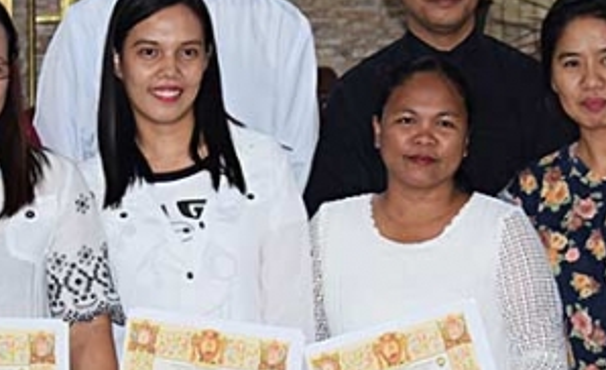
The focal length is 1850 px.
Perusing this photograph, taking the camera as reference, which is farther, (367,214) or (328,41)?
(328,41)

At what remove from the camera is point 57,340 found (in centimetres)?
333

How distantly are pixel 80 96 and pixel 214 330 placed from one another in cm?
101

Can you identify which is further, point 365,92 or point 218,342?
point 365,92

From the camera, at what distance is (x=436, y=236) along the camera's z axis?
11.9 ft

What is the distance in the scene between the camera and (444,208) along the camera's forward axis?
3.67 meters

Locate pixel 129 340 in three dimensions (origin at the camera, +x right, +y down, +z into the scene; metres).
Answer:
(-0.32, 0.29, 3.43)

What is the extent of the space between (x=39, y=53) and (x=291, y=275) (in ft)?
16.6

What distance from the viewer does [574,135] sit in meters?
4.08

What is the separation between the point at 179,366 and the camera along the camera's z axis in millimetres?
3431

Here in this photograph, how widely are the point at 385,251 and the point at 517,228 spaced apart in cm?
26

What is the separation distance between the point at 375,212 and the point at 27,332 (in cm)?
78

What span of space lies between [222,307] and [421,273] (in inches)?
15.5

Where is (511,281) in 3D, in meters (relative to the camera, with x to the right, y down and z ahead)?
(0.40, 0.19, 3.59)

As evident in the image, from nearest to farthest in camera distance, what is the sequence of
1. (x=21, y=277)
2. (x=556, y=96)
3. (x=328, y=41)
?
(x=21, y=277)
(x=556, y=96)
(x=328, y=41)

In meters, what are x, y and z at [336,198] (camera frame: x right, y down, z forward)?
(0.07, 0.03, 4.02)

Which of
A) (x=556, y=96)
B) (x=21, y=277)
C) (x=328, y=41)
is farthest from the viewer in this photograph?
(x=328, y=41)

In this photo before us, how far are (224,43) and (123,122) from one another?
0.77 meters

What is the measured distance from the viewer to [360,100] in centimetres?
406

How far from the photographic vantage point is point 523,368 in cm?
356

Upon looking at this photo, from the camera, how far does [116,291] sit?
139 inches

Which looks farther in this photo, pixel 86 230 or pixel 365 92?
pixel 365 92

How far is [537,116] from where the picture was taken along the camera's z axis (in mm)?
4150
